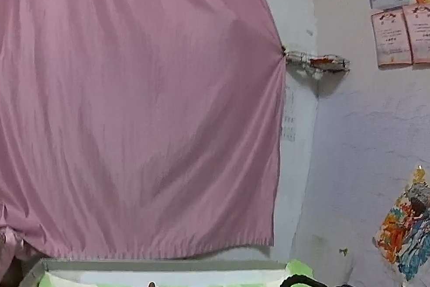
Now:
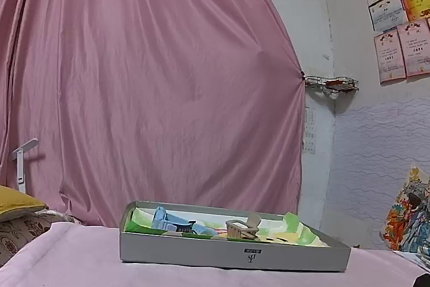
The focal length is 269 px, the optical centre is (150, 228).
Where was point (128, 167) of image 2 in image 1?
[70, 164]
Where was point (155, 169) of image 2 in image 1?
[103, 164]
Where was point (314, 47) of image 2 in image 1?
[297, 21]
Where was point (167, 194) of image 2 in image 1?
[118, 194]
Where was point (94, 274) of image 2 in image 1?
out of view
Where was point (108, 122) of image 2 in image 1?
[45, 110]
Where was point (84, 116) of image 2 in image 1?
[17, 104]
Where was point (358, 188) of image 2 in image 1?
[346, 183]
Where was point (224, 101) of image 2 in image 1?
[188, 79]
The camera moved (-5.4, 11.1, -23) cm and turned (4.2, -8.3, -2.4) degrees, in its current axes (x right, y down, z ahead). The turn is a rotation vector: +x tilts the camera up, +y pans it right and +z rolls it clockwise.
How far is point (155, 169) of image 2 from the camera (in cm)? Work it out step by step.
Same point in image 1: (103, 164)
Lens distortion: small
With the camera's turn undone = (103, 164) rotated by (-4.2, 8.3, 2.4) degrees = (145, 184)
Parallax in y = 184 − 169 = 15 px
Pixels from centre = 184 − 228 = -44 px
Depth = (focal length × move down − pixels from centre × move ahead) / parallax = (269 × 11.1 − (-44) × (-23)) / 15 = (2985.9 − 1012) / 15 = 1973.9 / 15 = 131.6 cm
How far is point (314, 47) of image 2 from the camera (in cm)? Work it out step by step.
Same point in image 1: (297, 21)
Lens distortion: too large to triangulate
Depth ≈ 107.2 cm
